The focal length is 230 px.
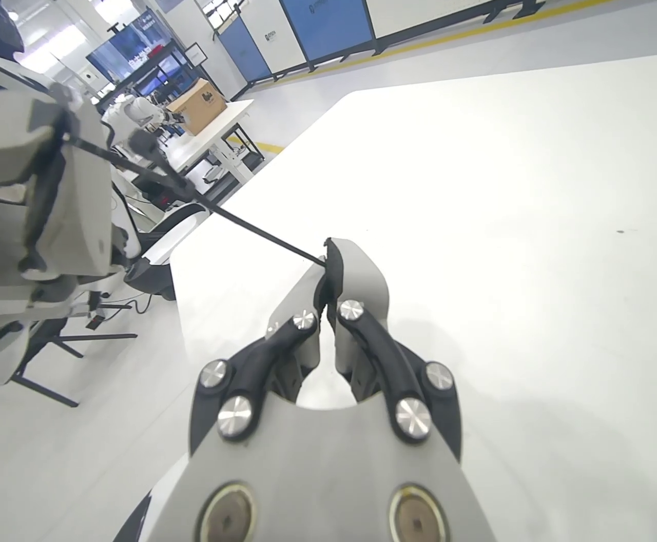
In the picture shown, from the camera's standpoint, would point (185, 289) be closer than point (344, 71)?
Yes

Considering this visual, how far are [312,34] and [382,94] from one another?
3469 mm

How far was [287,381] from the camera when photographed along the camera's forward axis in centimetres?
7.9

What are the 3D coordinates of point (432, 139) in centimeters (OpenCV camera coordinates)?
(12.2, -15.8, 31.5)

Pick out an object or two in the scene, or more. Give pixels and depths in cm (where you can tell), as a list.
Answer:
- zip tie [245,226]
- table [487,180]: 24.0 cm

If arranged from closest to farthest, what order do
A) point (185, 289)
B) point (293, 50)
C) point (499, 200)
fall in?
point (499, 200), point (185, 289), point (293, 50)

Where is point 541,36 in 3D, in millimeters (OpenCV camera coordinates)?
(1196, -1318, 1378)

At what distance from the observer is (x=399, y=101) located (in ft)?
1.352

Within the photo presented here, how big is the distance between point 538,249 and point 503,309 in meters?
0.059

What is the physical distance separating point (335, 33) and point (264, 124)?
1.340 meters

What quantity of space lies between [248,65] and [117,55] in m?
1.789

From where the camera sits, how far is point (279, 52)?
136.38 inches

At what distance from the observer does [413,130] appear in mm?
345

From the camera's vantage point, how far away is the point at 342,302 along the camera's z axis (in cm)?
9.2

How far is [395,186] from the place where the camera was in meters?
0.299

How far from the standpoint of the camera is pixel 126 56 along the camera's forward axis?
321.8 cm

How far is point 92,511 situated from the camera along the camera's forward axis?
1039mm

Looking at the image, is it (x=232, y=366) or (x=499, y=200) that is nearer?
(x=232, y=366)
